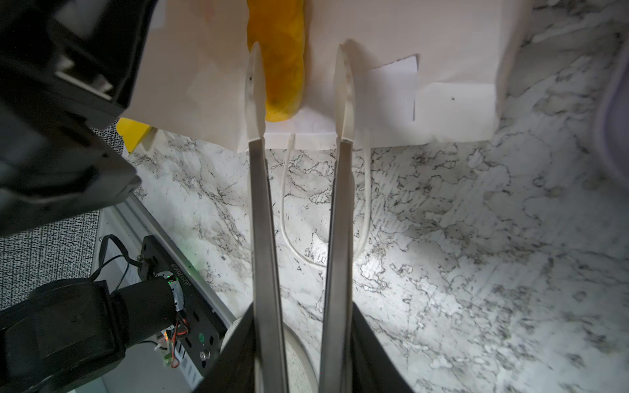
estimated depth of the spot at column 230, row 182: 10 inches
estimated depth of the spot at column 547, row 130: 5 inches
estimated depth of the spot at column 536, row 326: 5 inches
